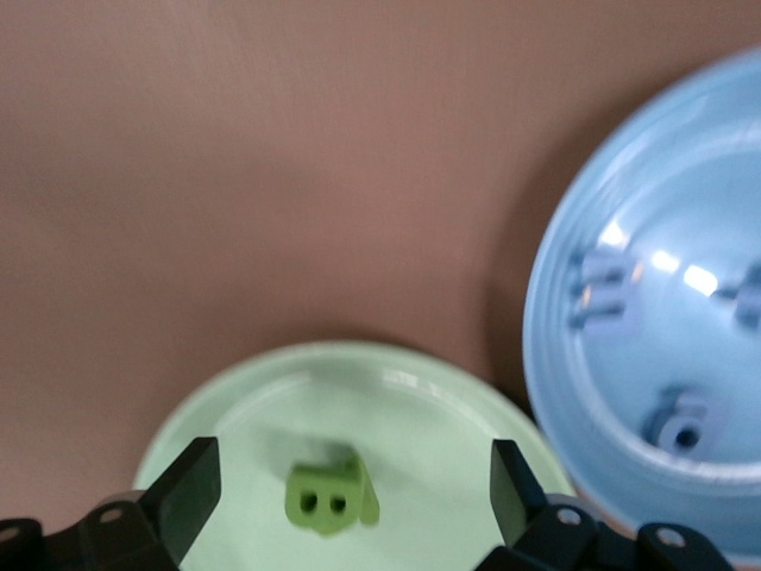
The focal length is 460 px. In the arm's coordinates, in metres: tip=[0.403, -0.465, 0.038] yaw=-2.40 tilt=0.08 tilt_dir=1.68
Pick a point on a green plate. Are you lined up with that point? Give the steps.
Green plate: at (421, 421)
Where the gripper would land: (366, 412)
Error right in the image ≈ 0.025 m
Error up in the image ≈ -0.004 m
Image right, in the arm's axes = (cos(yaw), sin(yaw)) = (cos(-2.40), sin(-2.40)) = (-0.737, -0.675)
Image up, in the arm's axes = (-sin(yaw), cos(yaw)) = (0.675, -0.737)
Move = error right × image right + error up × image up = 0.025 × (-0.737, -0.675) + (-0.004) × (0.675, -0.737) = (-0.021, -0.014) m
Target = tip + move = (0.403, -0.465) + (-0.021, -0.014) = (0.382, -0.479) m
Distance to move = √((-0.021)² + (-0.014)²) = 0.025 m
Lined up (within 0.02 m)? 0.025 ≥ 0.02, so no
